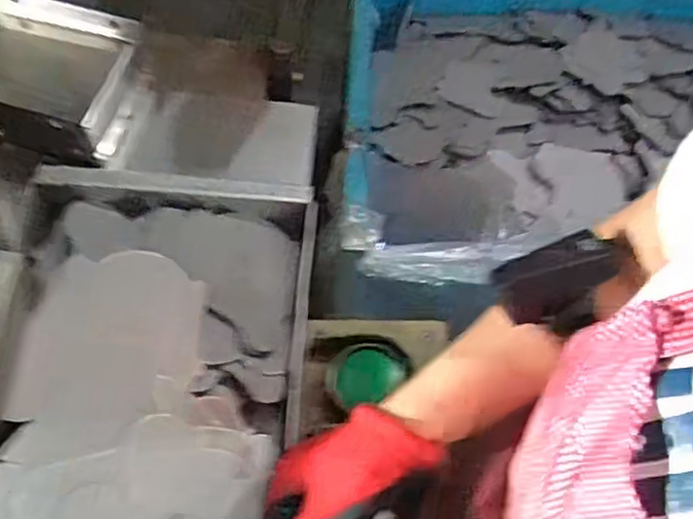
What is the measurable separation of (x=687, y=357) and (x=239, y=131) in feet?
1.861

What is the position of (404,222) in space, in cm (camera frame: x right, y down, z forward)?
(10.0, -6.4, 123.5)

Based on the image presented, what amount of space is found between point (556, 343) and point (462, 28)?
3.900 feet

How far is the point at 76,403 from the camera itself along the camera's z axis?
1.573ft

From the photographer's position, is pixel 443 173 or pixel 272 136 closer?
pixel 272 136

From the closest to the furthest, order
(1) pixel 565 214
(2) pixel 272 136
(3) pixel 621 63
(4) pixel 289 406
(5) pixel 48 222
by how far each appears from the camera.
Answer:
1. (4) pixel 289 406
2. (5) pixel 48 222
3. (2) pixel 272 136
4. (1) pixel 565 214
5. (3) pixel 621 63

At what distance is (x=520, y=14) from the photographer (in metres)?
1.496

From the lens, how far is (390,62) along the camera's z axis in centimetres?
148.7

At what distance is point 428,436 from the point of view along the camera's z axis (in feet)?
1.380

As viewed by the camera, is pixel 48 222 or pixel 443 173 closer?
pixel 48 222

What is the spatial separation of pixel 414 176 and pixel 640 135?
1.411 ft

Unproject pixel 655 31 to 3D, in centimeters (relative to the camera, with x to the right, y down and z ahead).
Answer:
(61.9, -45.7, 145.1)

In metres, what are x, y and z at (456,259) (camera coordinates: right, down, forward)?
(0.169, 0.000, 1.087)

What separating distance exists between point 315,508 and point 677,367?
0.735 ft

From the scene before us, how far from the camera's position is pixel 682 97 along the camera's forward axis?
4.547 feet

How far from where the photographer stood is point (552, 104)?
1360 millimetres

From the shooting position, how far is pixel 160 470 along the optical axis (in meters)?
0.467

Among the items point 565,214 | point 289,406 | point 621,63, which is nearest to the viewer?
point 289,406

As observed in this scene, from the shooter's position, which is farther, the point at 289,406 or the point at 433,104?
the point at 433,104

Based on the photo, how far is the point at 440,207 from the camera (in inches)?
49.85

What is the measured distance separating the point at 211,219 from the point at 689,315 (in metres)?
0.437

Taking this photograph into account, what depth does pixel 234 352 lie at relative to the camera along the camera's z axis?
21.22 inches

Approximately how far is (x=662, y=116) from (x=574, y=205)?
283mm
